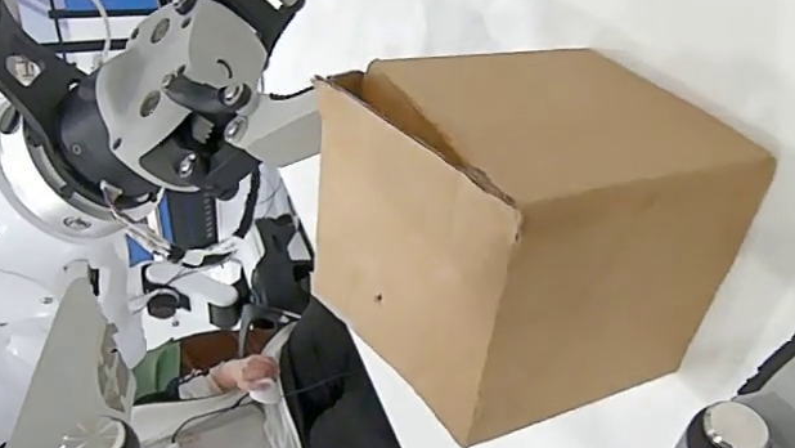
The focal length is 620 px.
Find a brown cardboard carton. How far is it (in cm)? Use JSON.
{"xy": [531, 228], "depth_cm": 12.6}
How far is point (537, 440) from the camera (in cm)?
29.2
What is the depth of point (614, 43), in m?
0.20
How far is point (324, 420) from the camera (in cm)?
121.5
